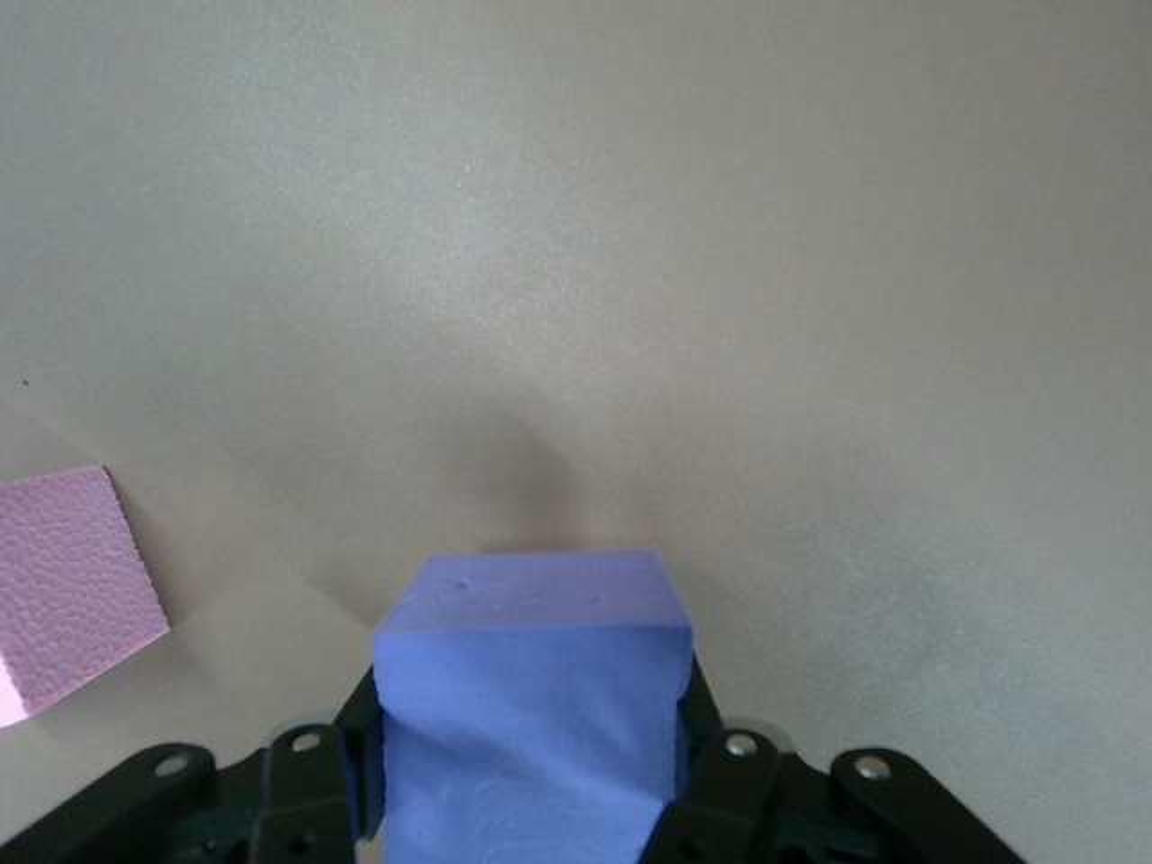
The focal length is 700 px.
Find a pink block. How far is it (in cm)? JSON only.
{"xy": [81, 611], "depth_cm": 20.1}
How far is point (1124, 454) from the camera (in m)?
0.219
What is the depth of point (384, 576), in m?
0.230
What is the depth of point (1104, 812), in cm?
23.1
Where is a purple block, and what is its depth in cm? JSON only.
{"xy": [533, 674], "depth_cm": 13.2}
